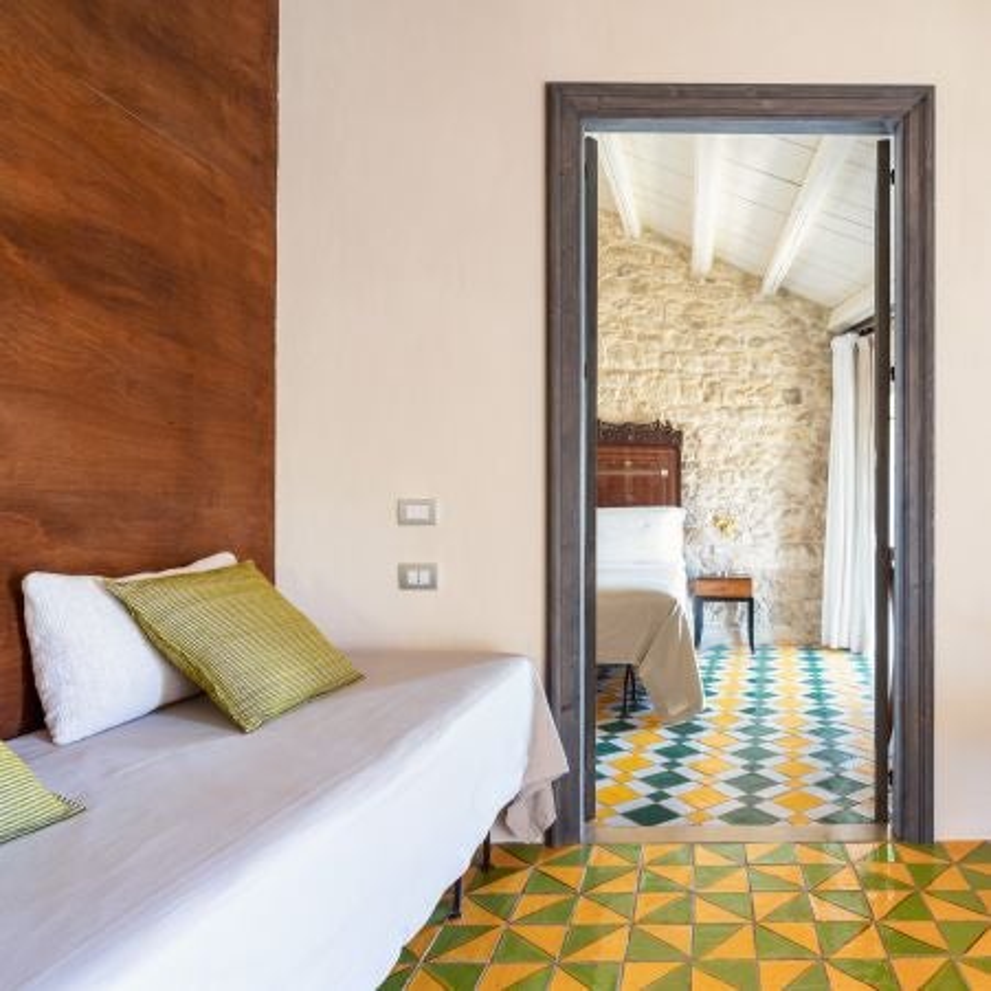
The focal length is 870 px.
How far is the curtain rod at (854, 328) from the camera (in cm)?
665.6
